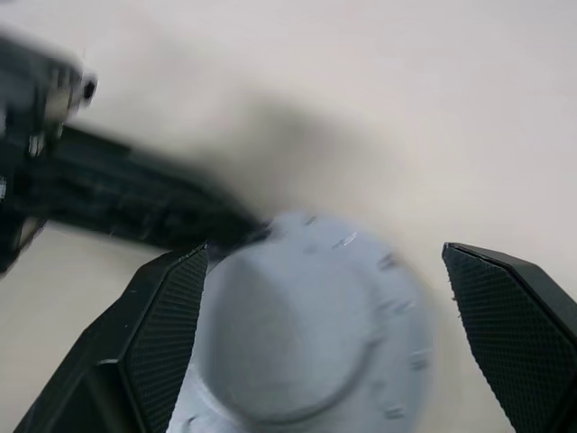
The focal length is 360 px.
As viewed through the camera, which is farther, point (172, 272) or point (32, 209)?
point (32, 209)

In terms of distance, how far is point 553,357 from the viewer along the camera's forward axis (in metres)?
0.06

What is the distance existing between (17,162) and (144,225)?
40 millimetres

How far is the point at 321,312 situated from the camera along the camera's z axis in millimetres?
120

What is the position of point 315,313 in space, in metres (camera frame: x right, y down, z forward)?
(0.010, 0.032, 0.119)

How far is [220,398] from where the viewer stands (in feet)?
0.34

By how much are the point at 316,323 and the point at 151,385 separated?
64mm

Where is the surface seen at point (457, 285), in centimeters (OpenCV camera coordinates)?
(4.4, 1.7, 9.2)

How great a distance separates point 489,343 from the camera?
0.253ft

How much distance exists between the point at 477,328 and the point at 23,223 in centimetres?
13.5

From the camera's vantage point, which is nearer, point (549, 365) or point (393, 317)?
point (549, 365)

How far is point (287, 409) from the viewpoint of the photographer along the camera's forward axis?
10.2 cm

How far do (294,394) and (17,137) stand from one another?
0.11m

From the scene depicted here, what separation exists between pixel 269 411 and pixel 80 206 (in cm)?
8.6

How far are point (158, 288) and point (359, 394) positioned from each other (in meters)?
0.07

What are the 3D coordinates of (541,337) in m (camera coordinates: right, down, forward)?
(0.045, 0.021, 0.063)

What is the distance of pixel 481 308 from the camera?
0.08m

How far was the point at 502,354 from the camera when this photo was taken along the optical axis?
7.3 cm

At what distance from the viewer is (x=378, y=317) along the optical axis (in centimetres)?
11.7

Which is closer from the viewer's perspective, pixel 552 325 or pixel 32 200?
pixel 552 325

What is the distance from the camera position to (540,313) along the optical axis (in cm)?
6.3
